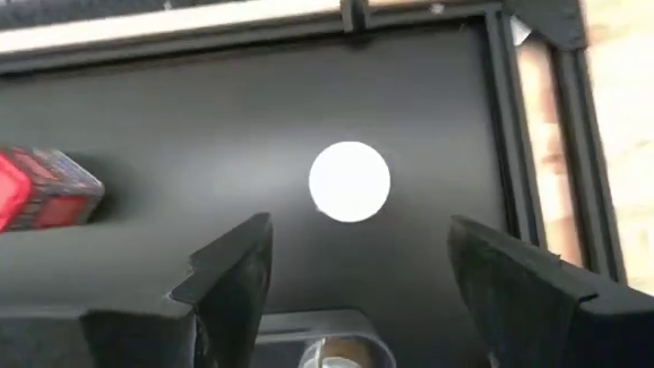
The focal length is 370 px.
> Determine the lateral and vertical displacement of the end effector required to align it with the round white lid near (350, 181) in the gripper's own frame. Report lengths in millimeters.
right by 2 / down by 23
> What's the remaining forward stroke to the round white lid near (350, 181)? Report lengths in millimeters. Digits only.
90
